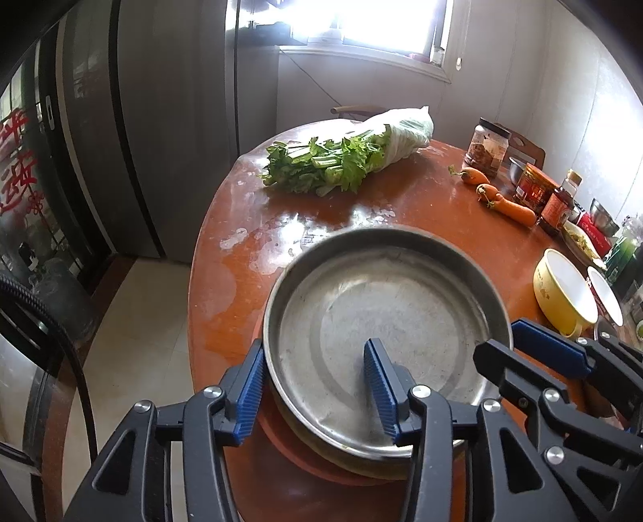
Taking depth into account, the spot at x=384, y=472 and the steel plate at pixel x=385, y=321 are 0.082m apart.
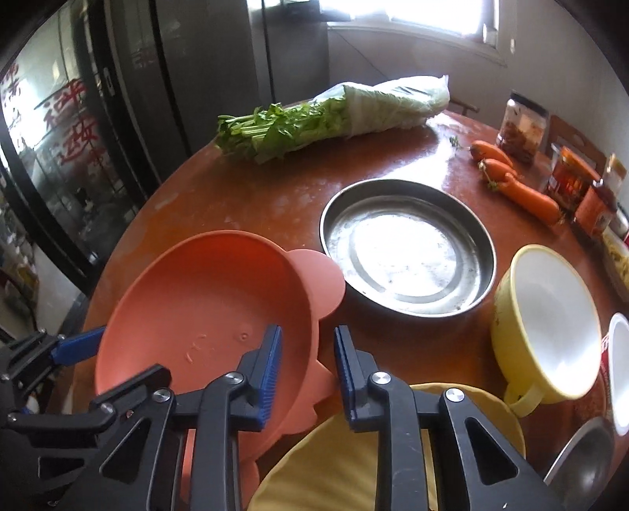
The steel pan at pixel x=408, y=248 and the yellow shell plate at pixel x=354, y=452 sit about 0.150m from each other.
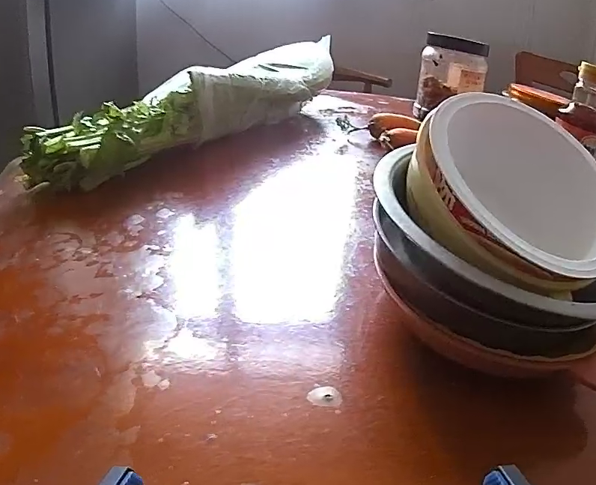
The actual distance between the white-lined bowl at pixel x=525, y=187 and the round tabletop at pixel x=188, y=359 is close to 0.192m.
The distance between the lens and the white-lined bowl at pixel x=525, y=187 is 0.224m.
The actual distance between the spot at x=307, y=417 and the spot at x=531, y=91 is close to 0.490m.
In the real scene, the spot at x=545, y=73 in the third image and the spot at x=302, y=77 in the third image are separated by 1.045m, point to point.
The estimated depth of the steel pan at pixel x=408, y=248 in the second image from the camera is 0.182m.
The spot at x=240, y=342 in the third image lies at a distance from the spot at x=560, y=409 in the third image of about 0.159m.
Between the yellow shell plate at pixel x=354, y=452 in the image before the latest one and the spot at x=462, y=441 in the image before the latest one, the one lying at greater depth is the yellow shell plate at pixel x=354, y=452 in the image before the latest one.
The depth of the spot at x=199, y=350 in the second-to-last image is 0.134m.
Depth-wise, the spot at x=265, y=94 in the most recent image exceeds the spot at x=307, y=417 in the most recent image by 0.315m.
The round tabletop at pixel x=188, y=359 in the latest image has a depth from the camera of 0.202m.
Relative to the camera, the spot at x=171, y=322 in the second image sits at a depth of 0.144m.
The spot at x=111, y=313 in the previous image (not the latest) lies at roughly 0.154m from the camera.
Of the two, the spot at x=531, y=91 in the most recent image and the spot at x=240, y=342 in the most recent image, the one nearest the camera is the spot at x=240, y=342 in the most recent image.
